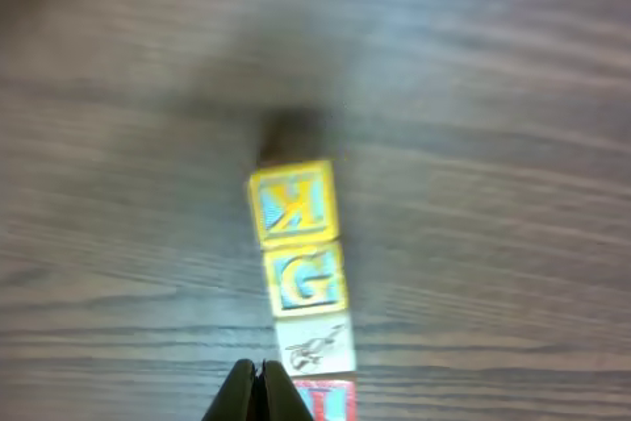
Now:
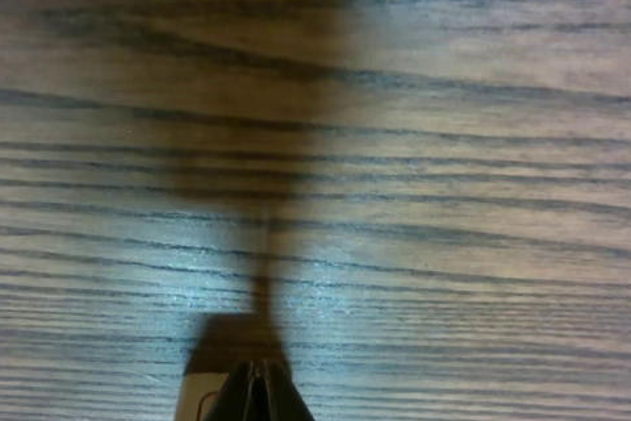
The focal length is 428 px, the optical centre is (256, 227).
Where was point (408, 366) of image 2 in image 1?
[438, 146]
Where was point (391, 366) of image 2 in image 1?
[427, 145]
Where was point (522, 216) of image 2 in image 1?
[506, 32]
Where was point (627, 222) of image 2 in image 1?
[568, 41]
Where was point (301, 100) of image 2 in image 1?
out of view
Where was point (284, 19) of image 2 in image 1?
out of view
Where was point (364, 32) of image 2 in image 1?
out of view
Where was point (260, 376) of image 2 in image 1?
on the gripper
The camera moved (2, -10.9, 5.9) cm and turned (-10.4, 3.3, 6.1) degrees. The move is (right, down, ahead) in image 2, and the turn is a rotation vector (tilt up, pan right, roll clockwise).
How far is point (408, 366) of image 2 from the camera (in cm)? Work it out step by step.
Match in image 1: (438, 146)
Lens distortion: small
With the camera's turn undone = (438, 146) rotated by (10.4, -3.3, -6.1) degrees = (405, 46)
Shift in y = 46 - 366 = -320 px
Pixels from centre = 46 - 227 = -181 px
Depth = (focal length * move down - pixels from centre * move ahead) / shift = (428 * (-10.9) - (-181) * 5.9) / (-320) = (-4665.2 - (-1067.9)) / (-320) = -3597.3 / (-320) = 11.2 cm
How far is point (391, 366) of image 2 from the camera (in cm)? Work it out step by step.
Match in image 1: (427, 145)
Lens distortion: small
With the camera's turn undone = (427, 145) rotated by (10.4, -3.3, -6.1) degrees = (394, 46)
Shift in y = 46 - 366 = -320 px
Pixels from centre = 46 - 227 = -181 px
Depth = (focal length * move down - pixels from centre * move ahead) / shift = (428 * (-10.9) - (-181) * 5.9) / (-320) = (-4665.2 - (-1067.9)) / (-320) = -3597.3 / (-320) = 11.2 cm
